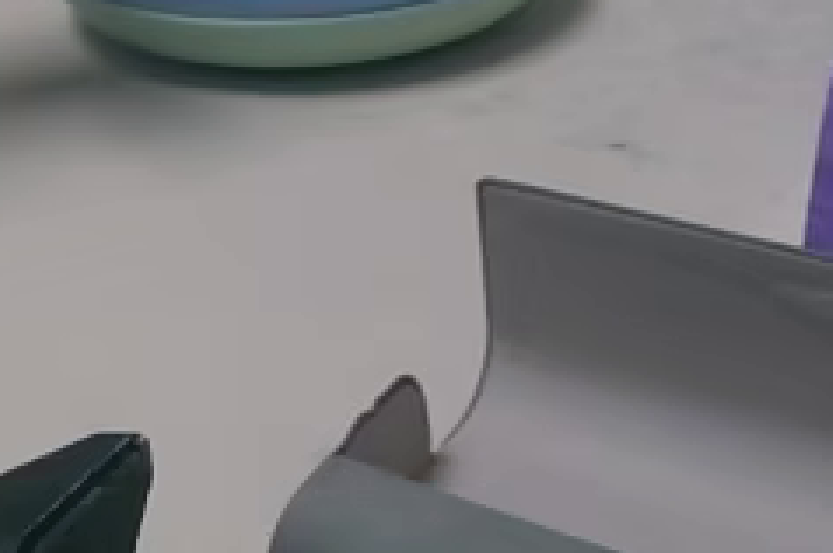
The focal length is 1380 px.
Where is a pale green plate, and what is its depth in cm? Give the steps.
Position in the image: (246, 43)
Endpoints: (94, 29), (521, 7)
Size in pixels = sqrt((521 - 94)^2 + (29 - 7)^2) = 428 px
True size: about 14.4 cm
Distance from the camera = focal length * true size / size in pixels = 1380 * 14.4 / 428 = 46.4 cm
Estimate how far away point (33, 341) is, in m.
0.327
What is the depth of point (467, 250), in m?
0.358
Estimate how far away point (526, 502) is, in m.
0.271
